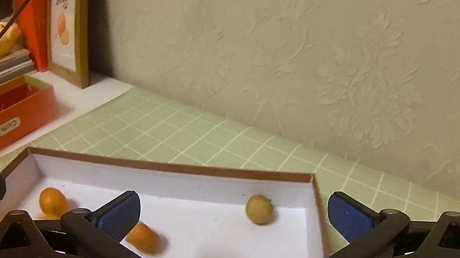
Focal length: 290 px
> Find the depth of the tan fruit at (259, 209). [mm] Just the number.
244
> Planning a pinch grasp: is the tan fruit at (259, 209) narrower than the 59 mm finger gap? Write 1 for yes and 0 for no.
1
